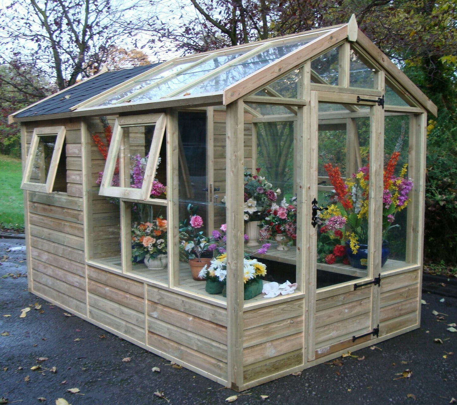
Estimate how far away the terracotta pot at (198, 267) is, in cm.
460.9
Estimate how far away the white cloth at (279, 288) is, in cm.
426.2
